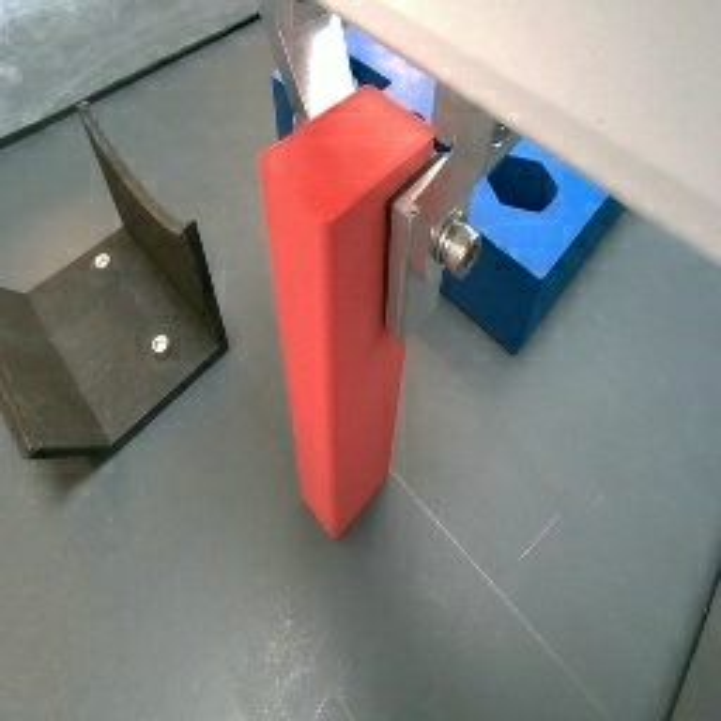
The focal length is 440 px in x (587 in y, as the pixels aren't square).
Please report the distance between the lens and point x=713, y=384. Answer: Around 10.1 inches.
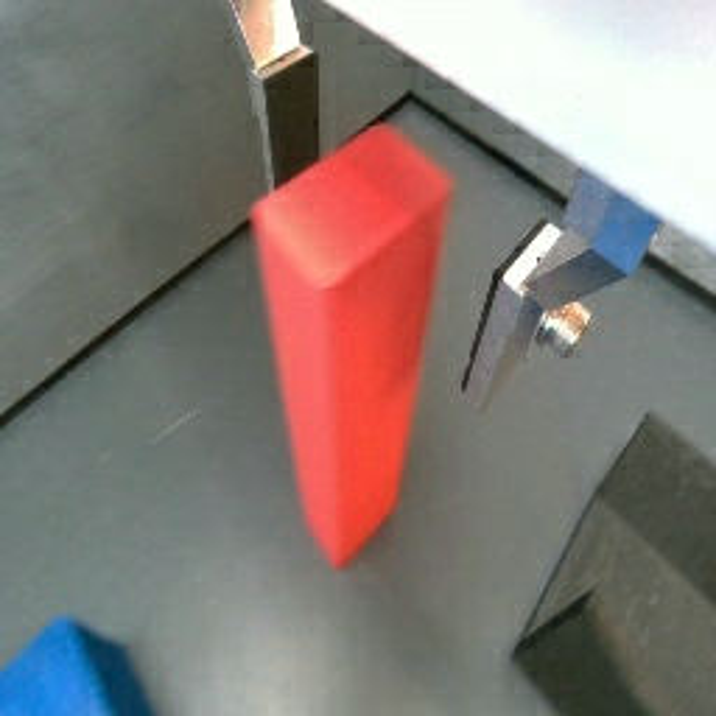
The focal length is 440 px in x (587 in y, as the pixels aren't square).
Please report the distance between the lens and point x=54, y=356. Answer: Around 9.8 inches.
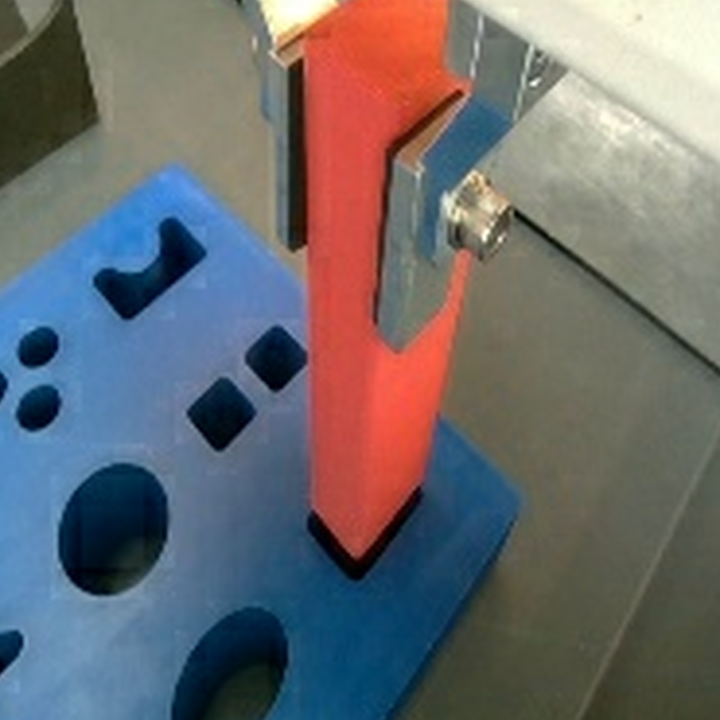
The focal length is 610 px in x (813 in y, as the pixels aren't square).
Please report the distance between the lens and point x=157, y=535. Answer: Around 10.8 inches.
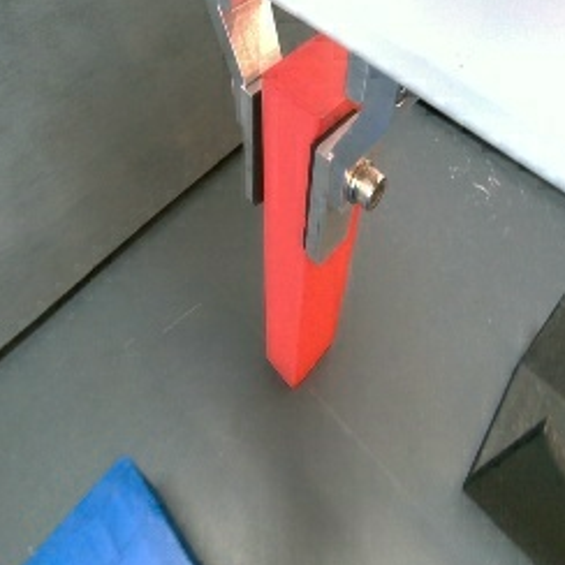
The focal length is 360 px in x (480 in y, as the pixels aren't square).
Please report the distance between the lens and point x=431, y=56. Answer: Around 2.6 inches.
